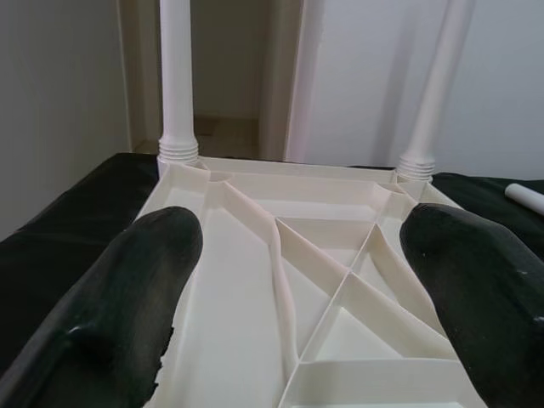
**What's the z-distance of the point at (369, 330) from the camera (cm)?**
~24.8 cm

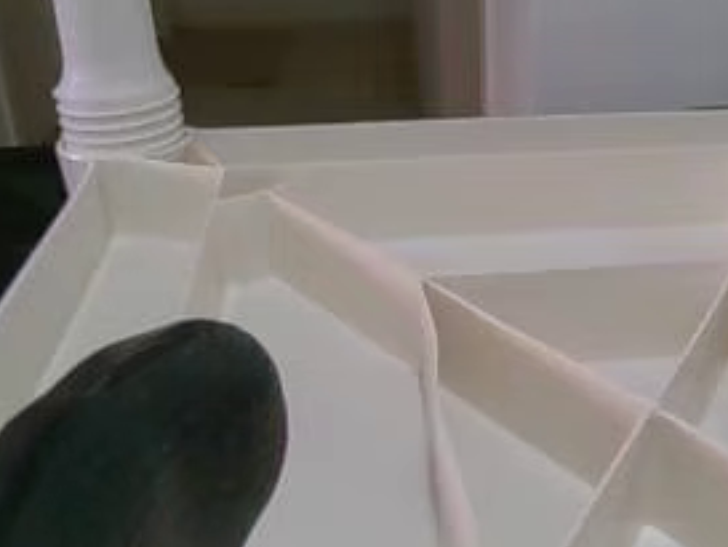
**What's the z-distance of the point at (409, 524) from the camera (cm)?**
~27.3 cm

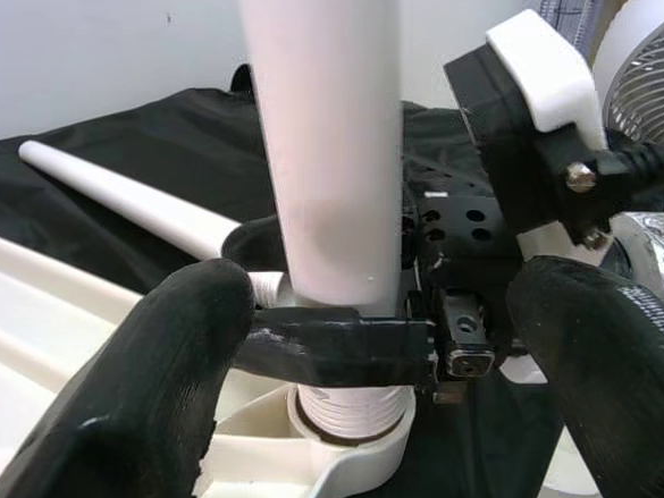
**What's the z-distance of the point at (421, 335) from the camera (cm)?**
~12.7 cm

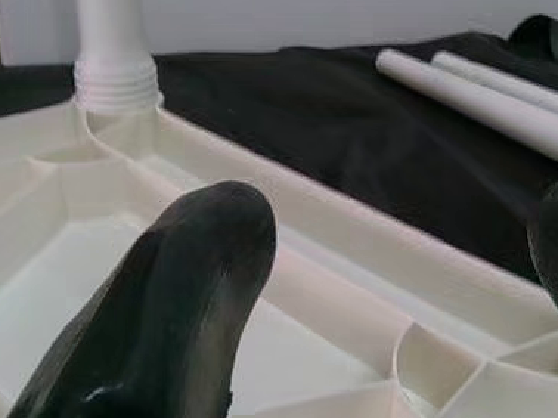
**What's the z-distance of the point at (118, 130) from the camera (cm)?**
~36.5 cm

